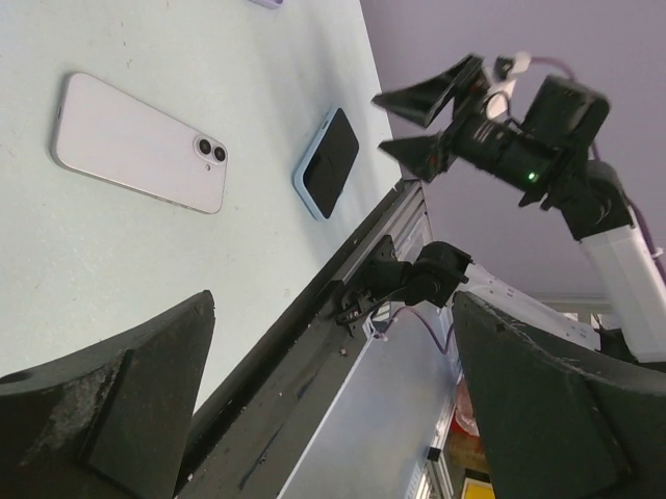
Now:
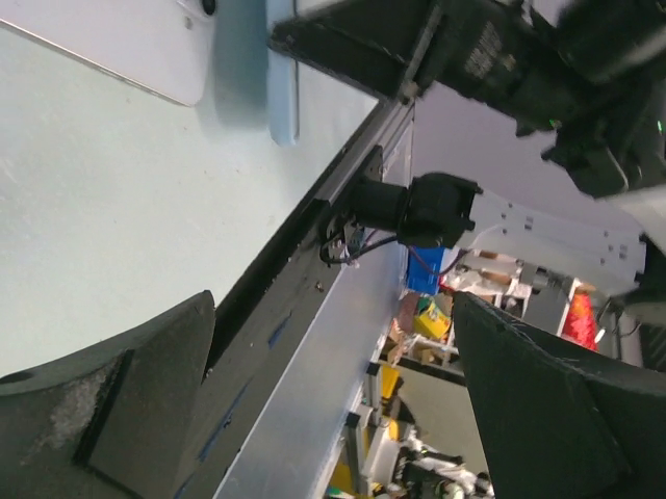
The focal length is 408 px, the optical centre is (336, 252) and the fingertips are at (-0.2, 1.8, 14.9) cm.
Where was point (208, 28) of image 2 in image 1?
[221, 168]
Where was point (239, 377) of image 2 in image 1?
[272, 421]
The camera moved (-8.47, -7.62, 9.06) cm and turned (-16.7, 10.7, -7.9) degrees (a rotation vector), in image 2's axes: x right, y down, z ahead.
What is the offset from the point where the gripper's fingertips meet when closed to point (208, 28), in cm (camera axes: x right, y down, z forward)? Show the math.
Same point in image 1: (221, 168)
Lens distortion: small
With the camera's turn undone = (221, 168) rotated by (16.7, -10.7, 7.9) degrees = (137, -6)
Shift in x = 137 - 208 = -71 px
Pixels from centre = 137 - 336 = -199 px
Depth = (focal length * move right - pixels from centre * move ahead) / shift = (408 * (-8.47) - (-199) * 9.06) / (-71) = (-3455.76 - (-1802.94)) / (-71) = -1652.82 / (-71) = 23.3 cm
Right of the camera: about -7.4 cm
Down from the camera: about -12.9 cm
Offset = (right, down, depth) - fingertips = (-7.4, -12.9, 23.3) - (-0.2, 1.8, 14.9) = (-7.2, -14.7, 8.4) cm
Between the fingers? no
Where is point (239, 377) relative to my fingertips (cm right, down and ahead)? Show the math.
Same point in image 1: (272, 421)
Lens distortion: small
With the camera's turn undone = (272, 421) rotated by (16.7, -10.7, 7.9) degrees = (183, 283)
Shift in y = 283 - 377 = -94 px
Pixels from centre = 283 - 252 = 31 px
Depth = (focal length * move down - pixels from centre * move ahead) / shift = (408 * (-7.62) - 31 * 9.06) / (-94) = (-3108.96 - 280.86) / (-94) = -3389.82 / (-94) = 36.1 cm
Right of the camera = (x - centre x) * depth / focal length = (239 - 336) * 36.1 / 408 = -8.6 cm
Down from the camera = (y - centre y) * depth / focal length = (377 - 252) * 36.1 / 408 = 11.1 cm
Offset = (right, down, depth) - fingertips = (-8.6, 11.1, 36.1) - (-0.2, 1.8, 14.9) = (-8.4, 9.3, 21.2) cm
Between the fingers? no
